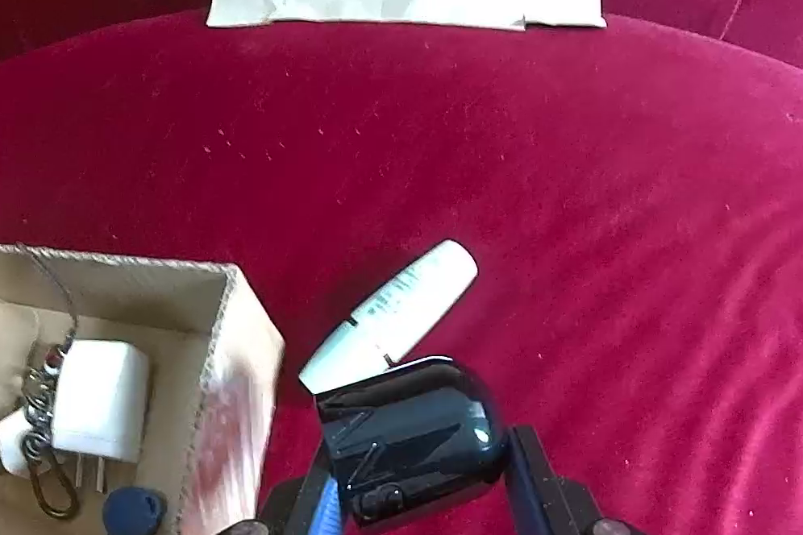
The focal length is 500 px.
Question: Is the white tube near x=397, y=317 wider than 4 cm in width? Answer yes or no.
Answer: no

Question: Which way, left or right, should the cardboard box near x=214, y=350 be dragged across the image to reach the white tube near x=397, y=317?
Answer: right

